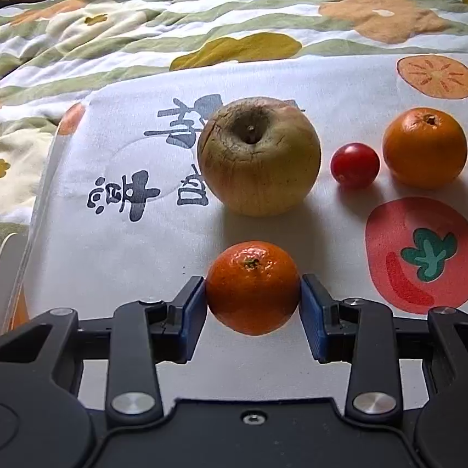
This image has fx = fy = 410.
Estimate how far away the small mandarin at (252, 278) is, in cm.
14.7
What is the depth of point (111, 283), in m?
0.234
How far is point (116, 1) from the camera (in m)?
1.023
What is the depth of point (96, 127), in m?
0.340
